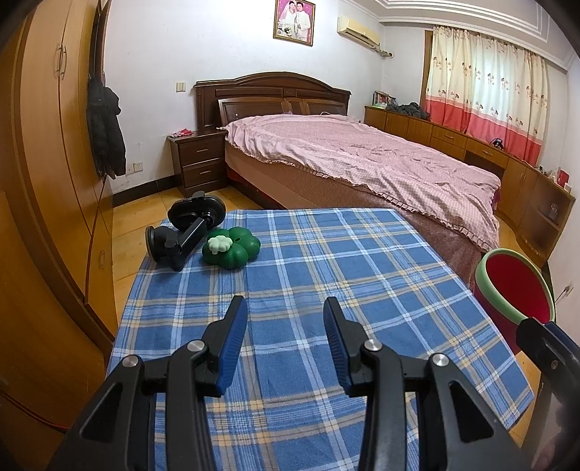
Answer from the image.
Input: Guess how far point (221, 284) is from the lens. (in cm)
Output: 32.1cm
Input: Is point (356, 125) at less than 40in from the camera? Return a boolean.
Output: false
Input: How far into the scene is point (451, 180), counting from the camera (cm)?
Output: 102.2cm
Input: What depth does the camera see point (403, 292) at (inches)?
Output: 12.6in
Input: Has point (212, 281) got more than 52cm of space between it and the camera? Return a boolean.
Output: false
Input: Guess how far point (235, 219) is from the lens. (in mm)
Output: 472mm
